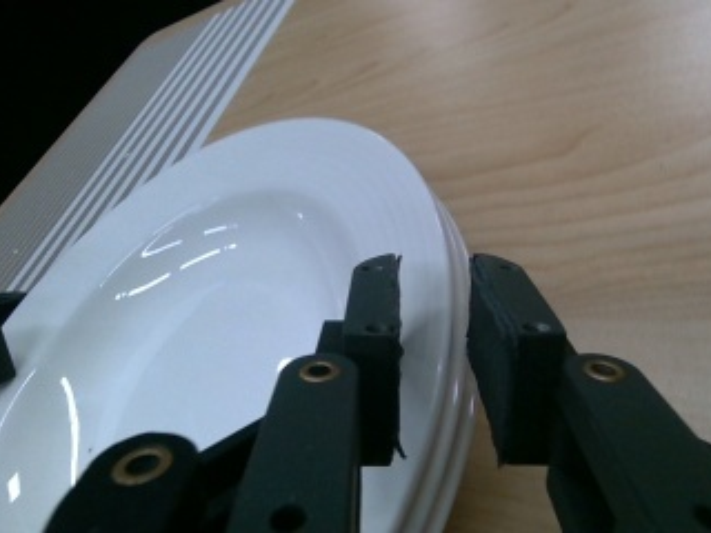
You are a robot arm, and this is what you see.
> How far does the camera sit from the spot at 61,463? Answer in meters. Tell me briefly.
That's 0.193 meters.
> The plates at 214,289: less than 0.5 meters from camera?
Yes.
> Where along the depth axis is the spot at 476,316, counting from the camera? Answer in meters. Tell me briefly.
About 0.087 meters.
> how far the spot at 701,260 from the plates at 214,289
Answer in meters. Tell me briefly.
My estimate is 0.177 meters.
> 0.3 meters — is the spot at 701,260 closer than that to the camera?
Yes.
